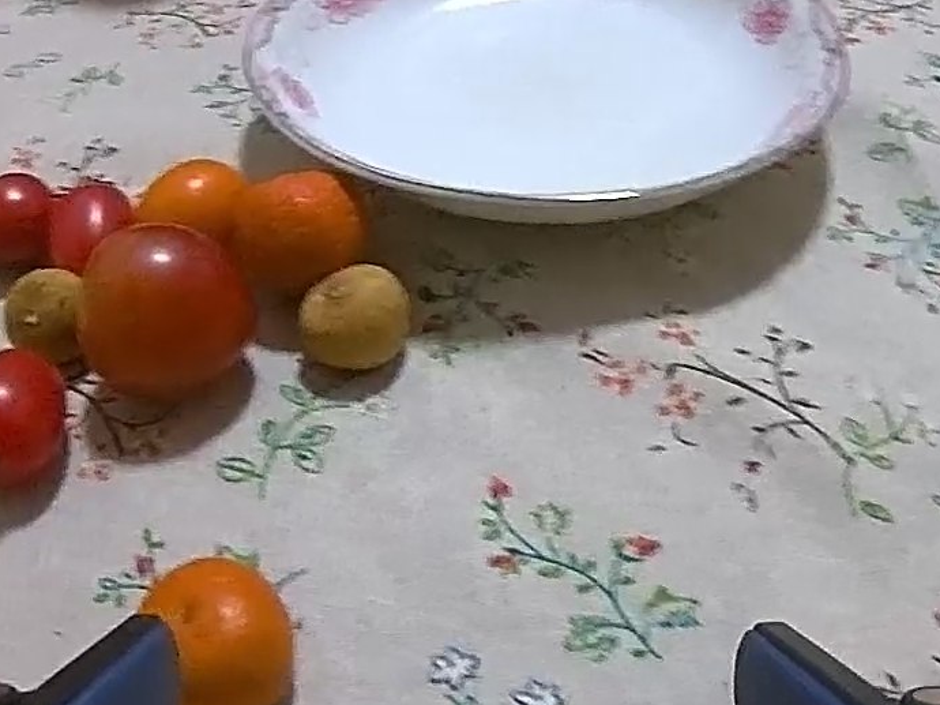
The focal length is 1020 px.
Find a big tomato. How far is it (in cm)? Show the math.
Pixel: (166, 308)
Endpoints: (166, 222), (166, 404)
Apparent size = 404 - 222 = 182 px
Physical size ≈ 4.4 cm
Depth = focal length × physical size / apparent size = 1020 × 4.4 / 182 = 24.7 cm
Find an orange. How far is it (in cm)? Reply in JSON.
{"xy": [221, 640], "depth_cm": 18.3}
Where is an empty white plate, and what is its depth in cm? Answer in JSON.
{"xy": [773, 12], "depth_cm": 31.8}
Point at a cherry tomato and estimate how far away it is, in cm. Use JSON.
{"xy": [6, 417], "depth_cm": 22.0}
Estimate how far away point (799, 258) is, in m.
0.28
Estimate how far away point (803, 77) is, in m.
0.29
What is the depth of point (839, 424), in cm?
23.3
